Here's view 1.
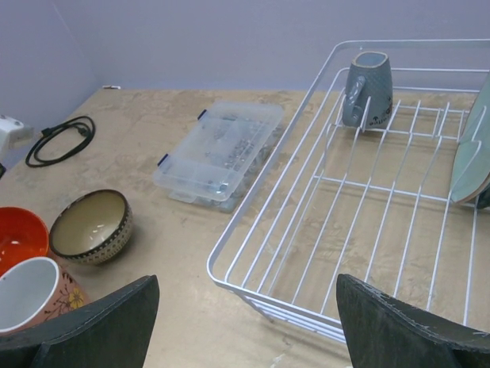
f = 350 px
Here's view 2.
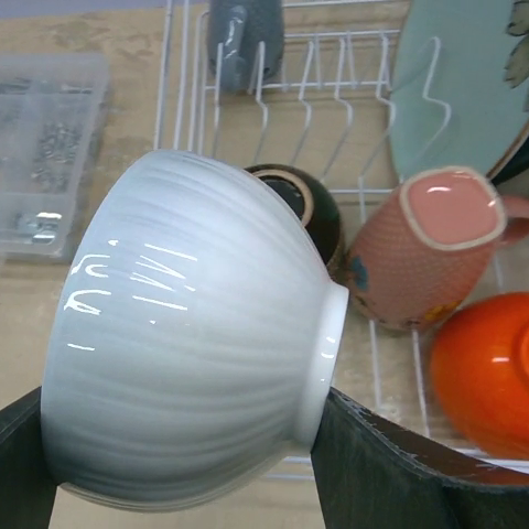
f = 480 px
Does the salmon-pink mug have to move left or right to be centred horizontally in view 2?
left
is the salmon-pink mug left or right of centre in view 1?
left
